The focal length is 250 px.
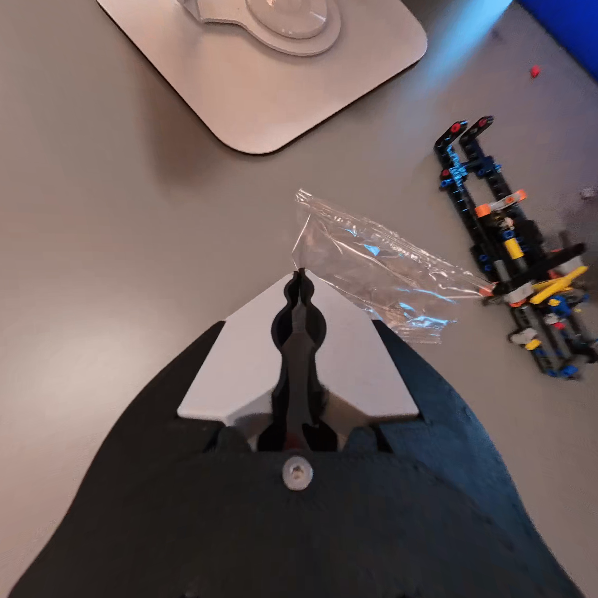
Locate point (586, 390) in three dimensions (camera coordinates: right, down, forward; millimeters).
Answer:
(230, 73, 201)

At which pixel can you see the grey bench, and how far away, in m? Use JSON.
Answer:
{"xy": [97, 259], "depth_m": 0.136}

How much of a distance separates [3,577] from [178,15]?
12.64 inches

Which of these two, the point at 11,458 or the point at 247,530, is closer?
the point at 247,530

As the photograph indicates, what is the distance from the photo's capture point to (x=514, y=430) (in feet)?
0.58

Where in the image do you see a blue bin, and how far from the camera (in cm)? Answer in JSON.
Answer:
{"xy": [569, 32], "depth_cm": 27.2}

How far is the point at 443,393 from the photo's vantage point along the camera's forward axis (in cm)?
6.9

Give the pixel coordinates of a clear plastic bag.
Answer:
(372, 271)

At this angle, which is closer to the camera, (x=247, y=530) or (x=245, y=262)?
(x=247, y=530)

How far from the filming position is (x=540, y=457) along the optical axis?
0.587 ft

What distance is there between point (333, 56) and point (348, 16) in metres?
0.05

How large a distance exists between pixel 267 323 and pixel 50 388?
11.7cm

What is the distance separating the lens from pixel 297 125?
17.9 cm

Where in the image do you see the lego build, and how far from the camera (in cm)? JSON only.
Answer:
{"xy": [518, 259], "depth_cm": 19.7}

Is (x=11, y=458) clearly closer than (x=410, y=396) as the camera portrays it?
No

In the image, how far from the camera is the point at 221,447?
56mm

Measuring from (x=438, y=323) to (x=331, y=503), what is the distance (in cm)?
16.5

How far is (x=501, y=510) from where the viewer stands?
4.7 cm

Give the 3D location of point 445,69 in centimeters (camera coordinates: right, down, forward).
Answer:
(13.6, -21.2, 23.2)

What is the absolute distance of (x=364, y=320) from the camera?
9.5cm

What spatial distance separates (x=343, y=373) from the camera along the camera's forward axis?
74mm
